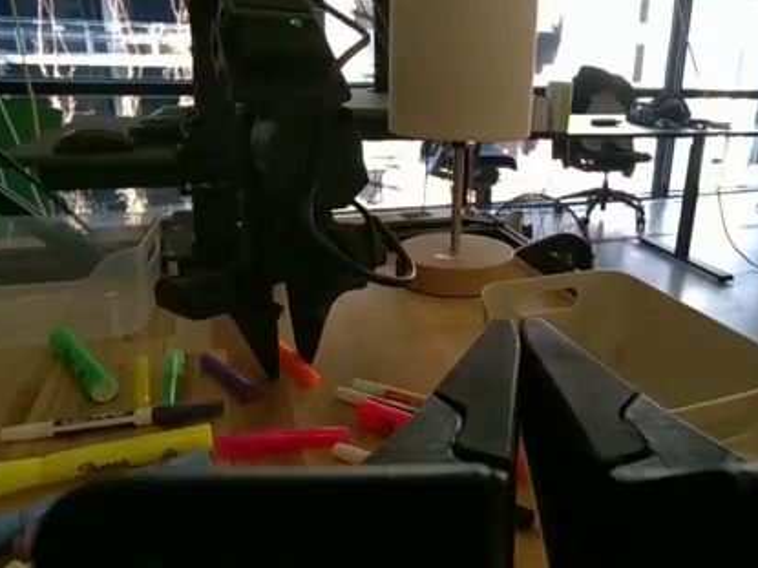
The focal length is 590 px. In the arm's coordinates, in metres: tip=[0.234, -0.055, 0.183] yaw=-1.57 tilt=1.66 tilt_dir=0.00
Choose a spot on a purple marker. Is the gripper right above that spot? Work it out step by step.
Purple marker: at (225, 375)
Going straight down, the gripper lands: below the image
Error right in the image ≈ -0.196 m
Error up in the image ≈ 0.316 m
Image right, in the arm's axes = (cos(yaw), sin(yaw)) = (cos(-1.57), sin(-1.57)) = (0.001, -1.000)
Image up, in the arm's axes = (-sin(yaw), cos(yaw)) = (1.000, 0.001)
Move = error right × image right + error up × image up = -0.196 × (0.001, -1.000) + 0.316 × (1.000, 0.001) = (0.316, 0.196) m
Target = tip + move = (0.234, -0.055) + (0.316, 0.196) = (0.550, 0.141) m
Distance to move = √(0.316² + 0.196²) = 0.372 m
Lined up (within 0.02 m)? 0.372 ≥ 0.02, so no
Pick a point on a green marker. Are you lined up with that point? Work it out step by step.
Green marker: at (99, 384)
Going straight down, the gripper lands: below the image
Error right in the image ≈ -0.279 m
Error up in the image ≈ 0.290 m
Image right, in the arm's axes = (cos(yaw), sin(yaw)) = (cos(-1.57), sin(-1.57)) = (0.001, -1.000)
Image up, in the arm's axes = (-sin(yaw), cos(yaw)) = (1.000, 0.001)
Move = error right × image right + error up × image up = -0.279 × (0.001, -1.000) + 0.290 × (1.000, 0.001) = (0.290, 0.279) m
Target = tip + move = (0.234, -0.055) + (0.290, 0.279) = (0.524, 0.224) m
Distance to move = √(0.290² + 0.279²) = 0.402 m
Lined up (within 0.02 m)? 0.402 ≥ 0.02, so no
